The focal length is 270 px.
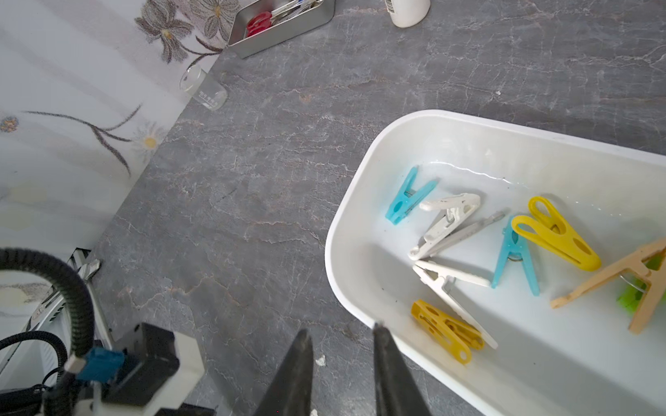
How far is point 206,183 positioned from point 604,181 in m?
0.458

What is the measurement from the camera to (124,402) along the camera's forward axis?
168mm

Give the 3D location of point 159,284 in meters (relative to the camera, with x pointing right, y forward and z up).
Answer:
(-0.255, 0.417, -0.104)

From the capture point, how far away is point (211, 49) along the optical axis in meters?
0.568

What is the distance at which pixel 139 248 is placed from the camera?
46.8 cm

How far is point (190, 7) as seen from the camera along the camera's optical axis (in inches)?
20.24

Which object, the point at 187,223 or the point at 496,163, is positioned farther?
the point at 187,223

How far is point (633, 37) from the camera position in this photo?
8.86 inches

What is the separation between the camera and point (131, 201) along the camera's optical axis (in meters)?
0.527

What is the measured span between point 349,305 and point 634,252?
0.188 meters

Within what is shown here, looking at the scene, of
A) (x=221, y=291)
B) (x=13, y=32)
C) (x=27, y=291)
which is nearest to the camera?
(x=221, y=291)

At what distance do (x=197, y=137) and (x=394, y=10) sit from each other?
37.5 cm

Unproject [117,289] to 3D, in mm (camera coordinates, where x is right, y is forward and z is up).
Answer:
(-351, 462, -122)

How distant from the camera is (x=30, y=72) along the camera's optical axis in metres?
0.416

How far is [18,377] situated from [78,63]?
0.517m

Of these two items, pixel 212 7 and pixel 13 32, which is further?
pixel 212 7

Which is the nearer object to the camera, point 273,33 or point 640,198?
point 640,198

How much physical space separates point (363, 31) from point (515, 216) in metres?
0.301

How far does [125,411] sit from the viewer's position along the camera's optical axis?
170mm

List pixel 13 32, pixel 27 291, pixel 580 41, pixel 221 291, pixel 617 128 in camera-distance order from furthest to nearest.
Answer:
1. pixel 27 291
2. pixel 13 32
3. pixel 221 291
4. pixel 580 41
5. pixel 617 128

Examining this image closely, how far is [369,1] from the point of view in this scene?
0.389 metres

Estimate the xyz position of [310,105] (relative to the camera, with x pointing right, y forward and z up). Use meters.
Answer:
(-0.031, 0.380, 0.135)

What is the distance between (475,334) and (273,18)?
1.762ft
